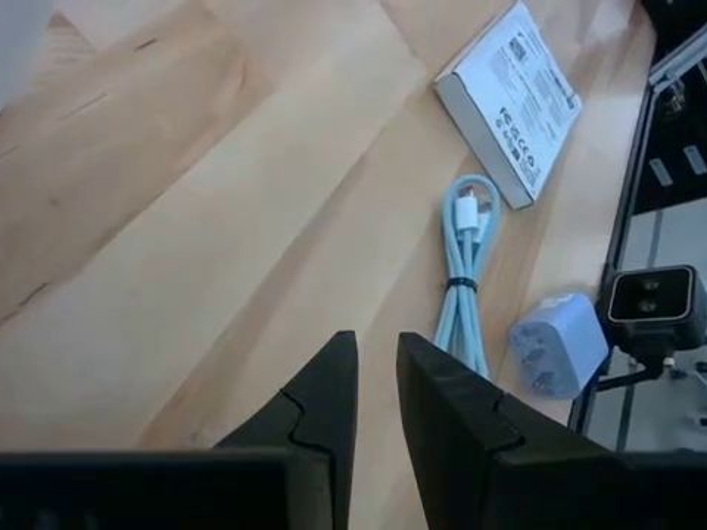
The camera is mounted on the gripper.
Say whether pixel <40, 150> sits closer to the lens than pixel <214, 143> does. yes
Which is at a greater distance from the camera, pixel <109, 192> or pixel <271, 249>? Of the pair pixel <109, 192> and pixel <271, 249>, the one farther out is pixel <271, 249>.
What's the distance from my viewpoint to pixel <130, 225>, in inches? The photo places pixel <130, 225> at a depth of 5.6 inches.
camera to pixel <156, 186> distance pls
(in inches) The range from the camera to pixel <156, 186> is 5.9 inches.
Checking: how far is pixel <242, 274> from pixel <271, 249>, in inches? Taking depth into account, pixel <242, 274> and pixel <271, 249> are 0.6 inches apart.
